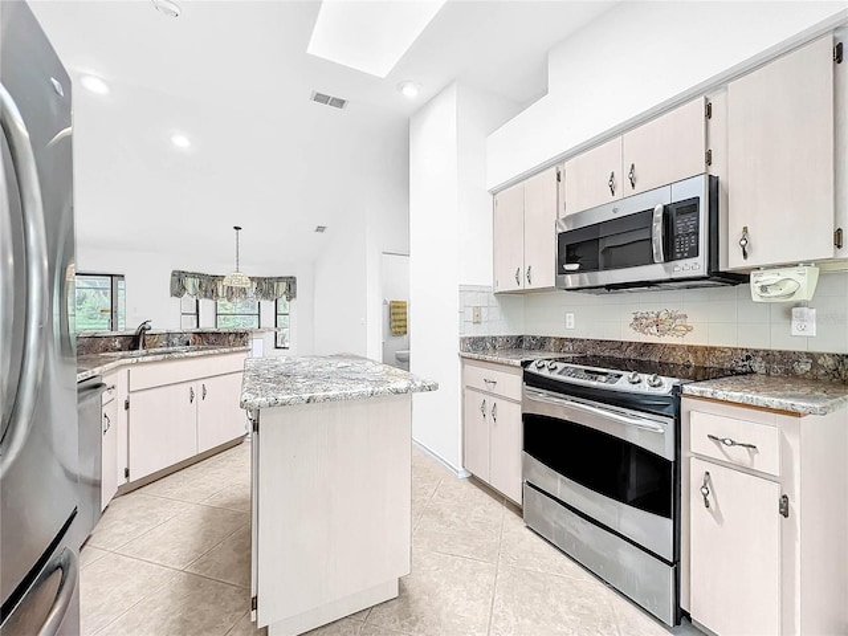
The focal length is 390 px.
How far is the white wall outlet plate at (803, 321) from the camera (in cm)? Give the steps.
Endpoints: (803, 306), (803, 336)
Real size ≈ 12.0 cm
Size in the image = 336 − 306 = 30 px
Distance = focal length × real size ÷ size in the image = 390 × 12.0 ÷ 30 = 156.0 cm
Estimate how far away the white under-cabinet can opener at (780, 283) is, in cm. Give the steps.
Endpoints: (749, 284), (817, 282)
Real size ≈ 25.1 cm
Size in the image = √((817 − 749)² + (284 − 282)²) = 68 px
Distance = focal length × real size ÷ size in the image = 390 × 25.1 ÷ 68 = 144.0 cm
